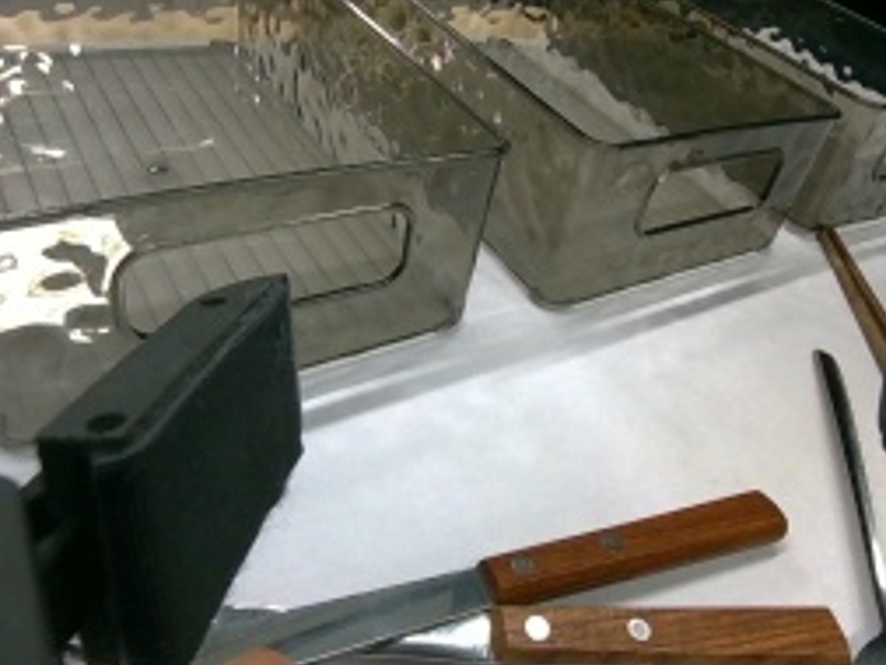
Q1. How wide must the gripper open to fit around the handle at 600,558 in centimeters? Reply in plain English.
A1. 1.5 centimeters, roughly.

